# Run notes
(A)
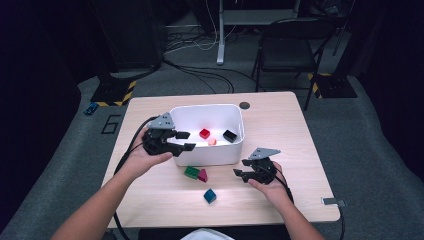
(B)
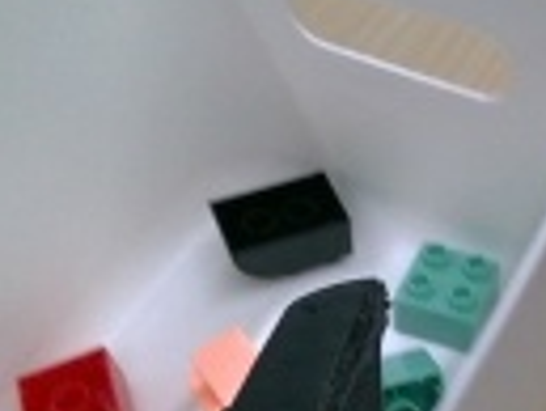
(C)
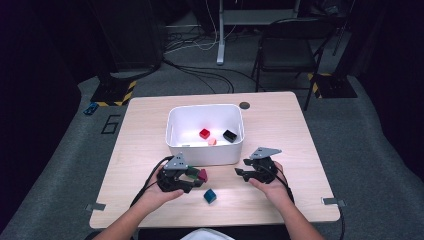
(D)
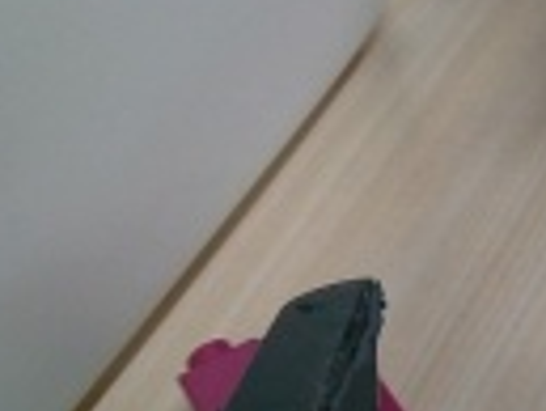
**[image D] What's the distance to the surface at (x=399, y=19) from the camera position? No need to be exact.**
11 inches

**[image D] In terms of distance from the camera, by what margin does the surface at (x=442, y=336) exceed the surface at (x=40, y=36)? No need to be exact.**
3 inches

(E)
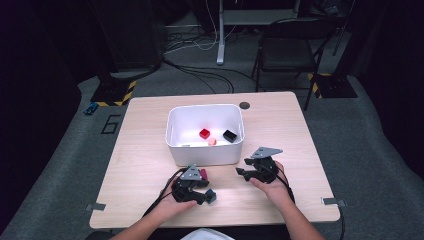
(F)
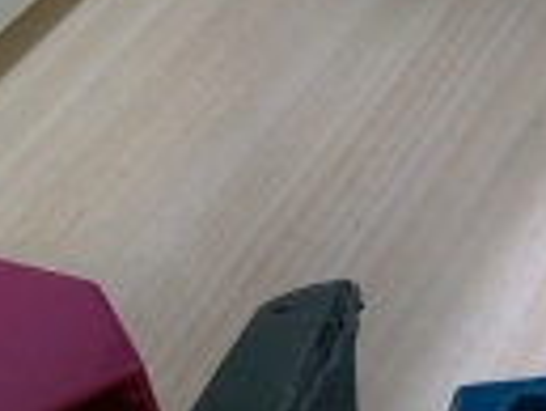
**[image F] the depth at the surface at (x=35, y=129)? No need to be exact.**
7 inches

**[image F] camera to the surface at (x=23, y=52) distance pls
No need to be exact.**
7 inches

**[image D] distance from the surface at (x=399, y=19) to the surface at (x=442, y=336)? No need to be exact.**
4 inches

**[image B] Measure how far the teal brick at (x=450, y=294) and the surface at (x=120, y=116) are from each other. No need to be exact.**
5 inches

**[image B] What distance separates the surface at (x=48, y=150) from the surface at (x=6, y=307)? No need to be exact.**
2 inches

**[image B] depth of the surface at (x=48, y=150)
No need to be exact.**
13 inches

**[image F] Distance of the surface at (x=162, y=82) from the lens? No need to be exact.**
7 inches

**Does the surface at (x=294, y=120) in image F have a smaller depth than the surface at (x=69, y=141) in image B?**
yes

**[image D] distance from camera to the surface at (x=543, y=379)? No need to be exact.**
8 inches

